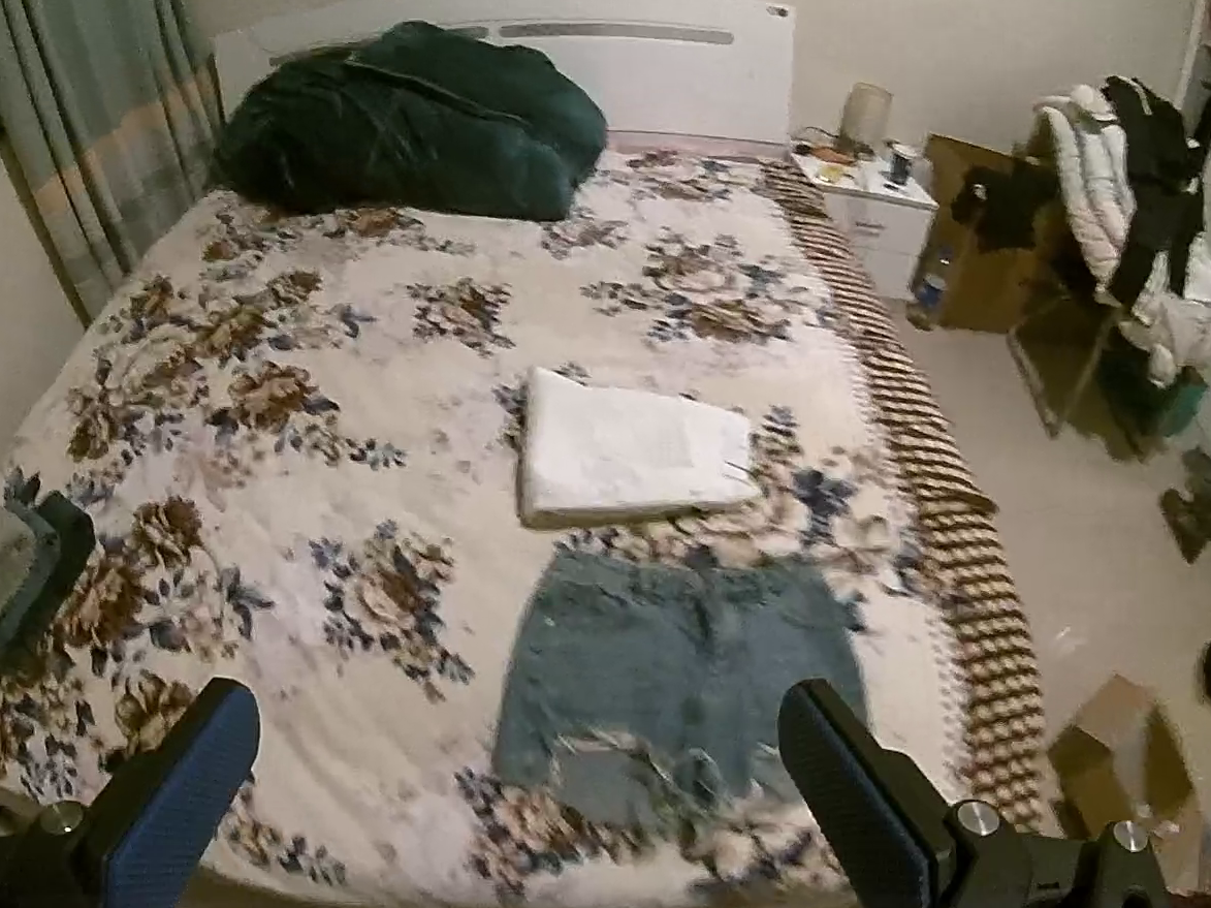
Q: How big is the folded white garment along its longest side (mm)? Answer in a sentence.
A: The object referred to as the folded white garment is roughly 336 millimetres long.
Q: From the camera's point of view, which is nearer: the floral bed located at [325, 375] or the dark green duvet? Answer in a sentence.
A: Between the floral bed and the dark green duvet, the lens is nearest to the floral bed.
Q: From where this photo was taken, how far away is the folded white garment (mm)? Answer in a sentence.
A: The image puts the folded white garment at a depth of 858 millimetres.
